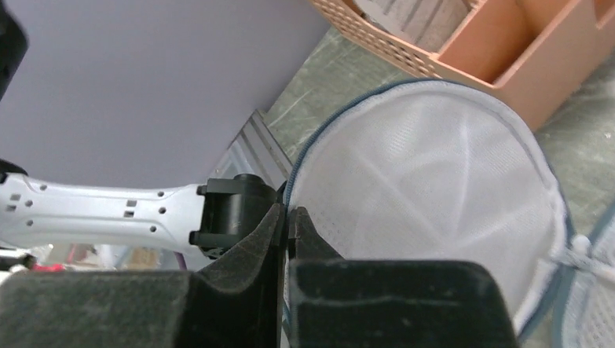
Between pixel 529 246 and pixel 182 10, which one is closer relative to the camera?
pixel 529 246

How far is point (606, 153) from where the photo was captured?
25.4cm

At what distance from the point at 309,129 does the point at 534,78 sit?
0.305 metres

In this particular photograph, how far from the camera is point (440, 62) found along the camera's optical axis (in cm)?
27.6

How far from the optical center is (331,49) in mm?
534

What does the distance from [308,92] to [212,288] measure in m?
0.517

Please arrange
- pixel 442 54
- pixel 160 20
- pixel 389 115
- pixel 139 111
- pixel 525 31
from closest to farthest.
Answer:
pixel 389 115 < pixel 442 54 < pixel 525 31 < pixel 160 20 < pixel 139 111

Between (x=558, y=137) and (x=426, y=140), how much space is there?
192 millimetres

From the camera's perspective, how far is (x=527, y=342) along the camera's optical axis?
9.75 inches

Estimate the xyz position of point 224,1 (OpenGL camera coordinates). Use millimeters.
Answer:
(-123, 253, -497)

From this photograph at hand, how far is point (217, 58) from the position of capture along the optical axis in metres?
0.540

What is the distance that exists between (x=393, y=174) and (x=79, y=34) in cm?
48.8

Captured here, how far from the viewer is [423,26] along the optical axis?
1.089 feet

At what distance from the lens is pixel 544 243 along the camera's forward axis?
17.0 centimetres

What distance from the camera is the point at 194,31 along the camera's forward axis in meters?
0.503

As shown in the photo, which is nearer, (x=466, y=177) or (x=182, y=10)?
(x=466, y=177)

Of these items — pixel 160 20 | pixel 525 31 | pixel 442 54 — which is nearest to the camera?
pixel 442 54

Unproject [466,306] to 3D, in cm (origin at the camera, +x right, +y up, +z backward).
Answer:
(1.5, -1.2, -3.1)

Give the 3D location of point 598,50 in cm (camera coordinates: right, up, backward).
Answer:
(22.7, 9.6, -26.5)

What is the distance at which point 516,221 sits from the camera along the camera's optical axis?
169mm

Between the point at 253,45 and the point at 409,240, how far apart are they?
0.479 metres

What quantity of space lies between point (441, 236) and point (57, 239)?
1.077 ft

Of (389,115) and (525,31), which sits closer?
(389,115)
